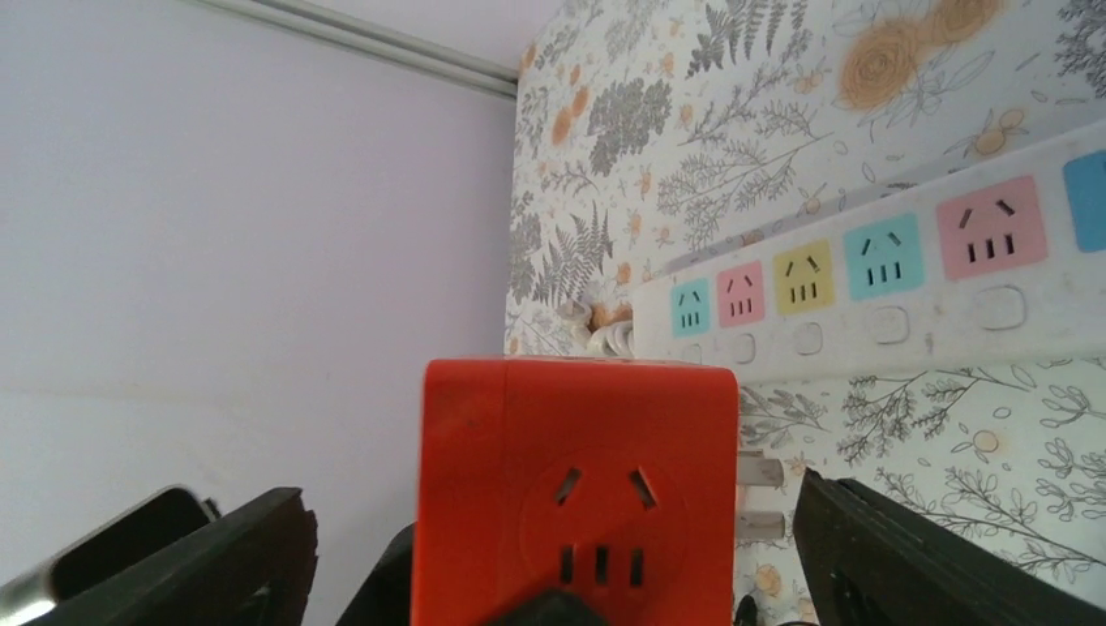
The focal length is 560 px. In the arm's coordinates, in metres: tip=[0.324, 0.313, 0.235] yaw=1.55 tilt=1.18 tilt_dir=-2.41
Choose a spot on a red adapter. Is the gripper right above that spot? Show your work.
Red adapter: at (578, 479)
Spot straight below the gripper: (641, 515)
Error right in the image ≈ -0.002 m
Error up in the image ≈ 0.007 m
Image right, in the arm's axes = (cos(yaw), sin(yaw)) = (cos(1.55), sin(1.55)) = (0.021, 1.000)
Image up, in the arm's axes = (-sin(yaw), cos(yaw)) = (-1.000, 0.021)
Move = error right * image right + error up * image up = -0.002 * (0.021, 1.000) + 0.007 * (-1.000, 0.021) = (-0.007, -0.002) m
Target = tip + move = (0.324, 0.313) + (-0.007, -0.002) = (0.317, 0.311) m
Length of the move = sqrt((-0.007)^2 + (-0.002)^2) = 0.007 m
Lined up (within 0.02 m)? 0.007 < 0.02, so yes
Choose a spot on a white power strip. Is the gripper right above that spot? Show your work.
White power strip: at (946, 277)
Spot straight below the gripper: (641, 515)
Error right in the image ≈ -0.021 m (measured in the arm's xy plane; from this camera angle, the point appears right of the landing spot)
Error up in the image ≈ 0.088 m
Image right, in the arm's axes = (cos(yaw), sin(yaw)) = (cos(1.55), sin(1.55)) = (0.021, 1.000)
Image up, in the arm's axes = (-sin(yaw), cos(yaw)) = (-1.000, 0.021)
Move = error right * image right + error up * image up = -0.021 * (0.021, 1.000) + 0.088 * (-1.000, 0.021) = (-0.088, -0.019) m
Target = tip + move = (0.324, 0.313) + (-0.088, -0.019) = (0.236, 0.294) m
Length of the move = sqrt((-0.088)^2 + (-0.019)^2) = 0.090 m
Lined up (within 0.02 m)? 0.090 >= 0.02, so no
